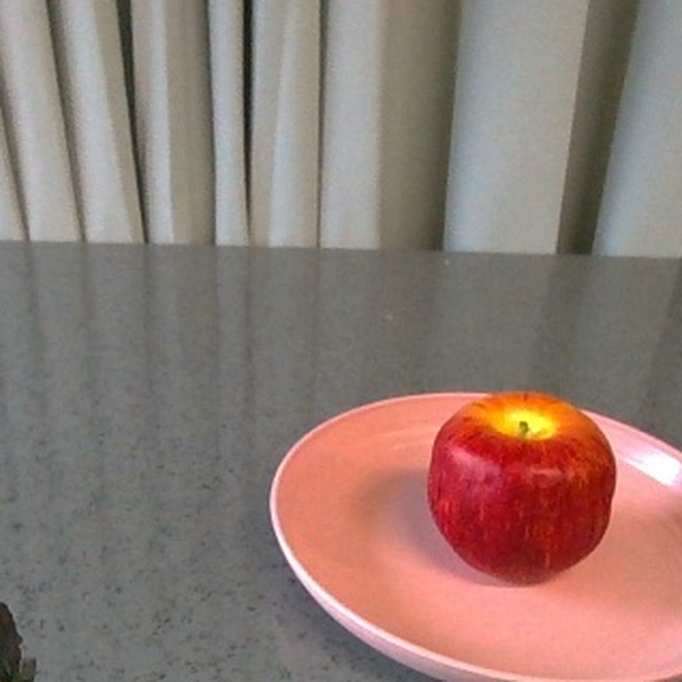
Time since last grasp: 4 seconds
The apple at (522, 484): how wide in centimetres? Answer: around 6.7 cm
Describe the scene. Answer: A red apple with a yellow top sits on a pink plate on a speckled grey surface. Pale curtains hang in folds behind it. A small dark object pokes in at the bottom left corner.
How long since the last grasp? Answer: It has been 4 seconds since the last grasp.
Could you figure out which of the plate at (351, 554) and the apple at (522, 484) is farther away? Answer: the plate
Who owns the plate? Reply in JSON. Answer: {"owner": null, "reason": "can't tell from the photo"}
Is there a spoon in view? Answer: No, there's no spoon.
